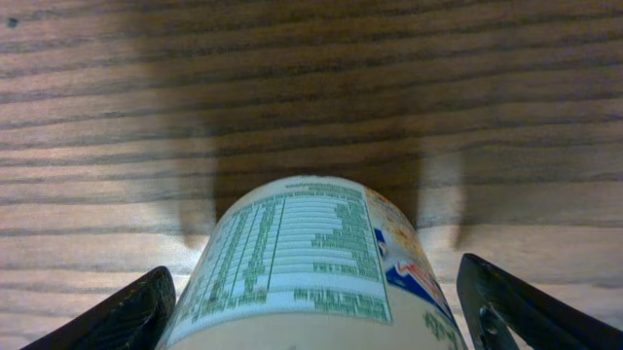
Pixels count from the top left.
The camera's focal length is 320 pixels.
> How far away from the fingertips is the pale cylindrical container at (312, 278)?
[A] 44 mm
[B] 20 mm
[A]
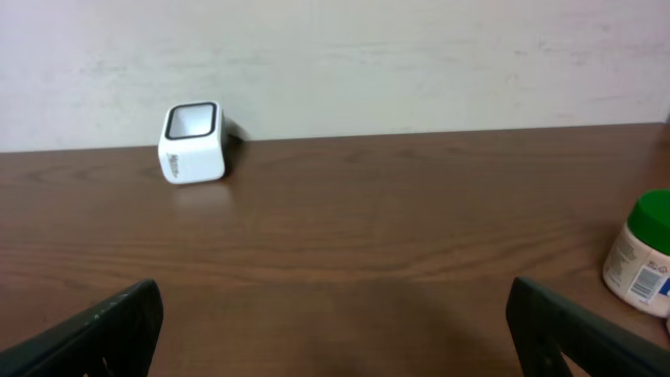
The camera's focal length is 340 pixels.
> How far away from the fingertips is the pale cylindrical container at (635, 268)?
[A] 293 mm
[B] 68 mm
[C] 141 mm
[A]
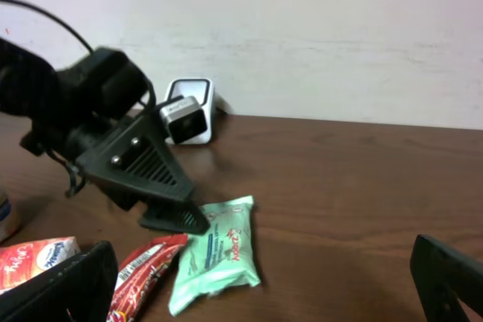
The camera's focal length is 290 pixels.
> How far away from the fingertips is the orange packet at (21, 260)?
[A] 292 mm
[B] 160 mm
[A]
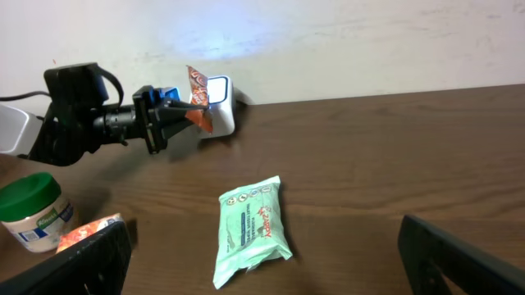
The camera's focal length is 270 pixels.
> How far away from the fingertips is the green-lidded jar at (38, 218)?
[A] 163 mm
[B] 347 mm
[B]
